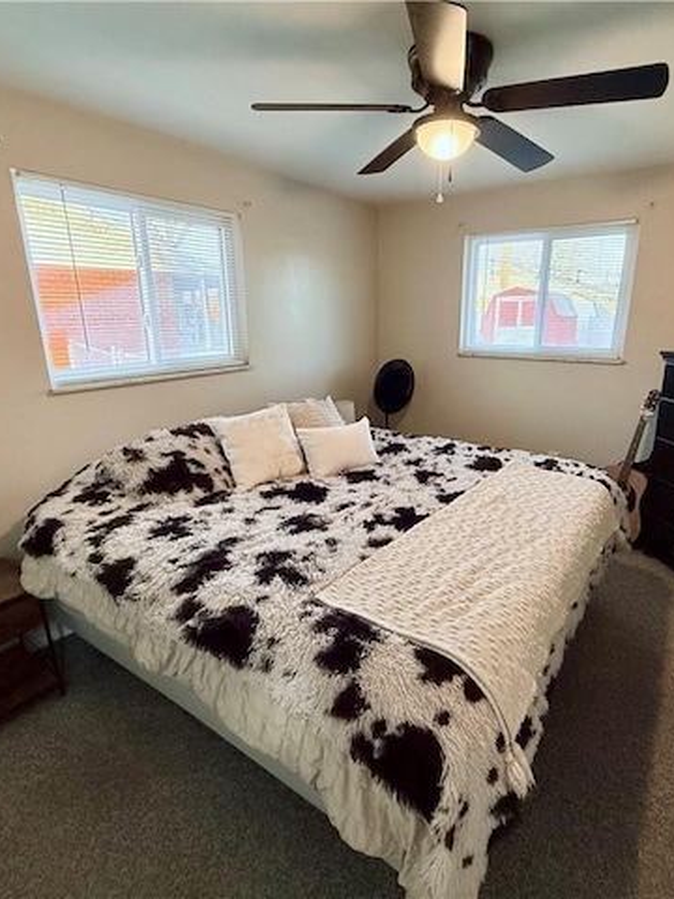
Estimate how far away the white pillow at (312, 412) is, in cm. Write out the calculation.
Edge pixels: (288, 415), (339, 411)
True size ≈ 30.7 cm
Size in pixels = √((339 - 288)² + (415 - 411)²) = 51 px
Focal length ≈ 470 px
Distance from the camera = focal length × true size / size in pixels = 470 × 30.7 / 51 = 282.9 cm
